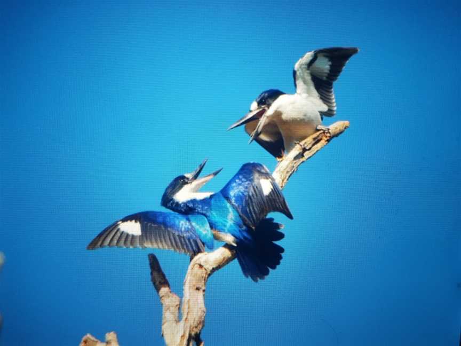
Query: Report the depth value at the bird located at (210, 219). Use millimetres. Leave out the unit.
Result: 707
